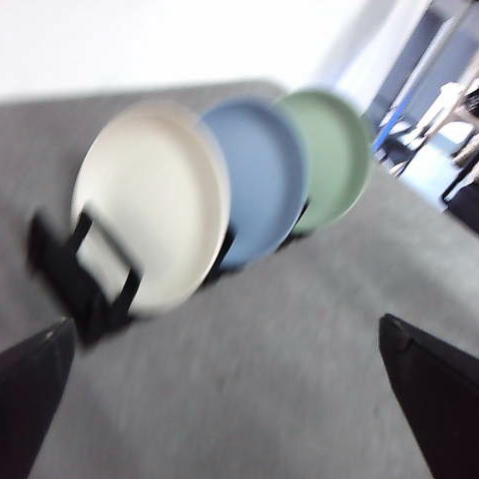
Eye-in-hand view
sideways offset the plate at [153, 179] vs gripper
(Unit: millimeters) About 82 mm to the left.
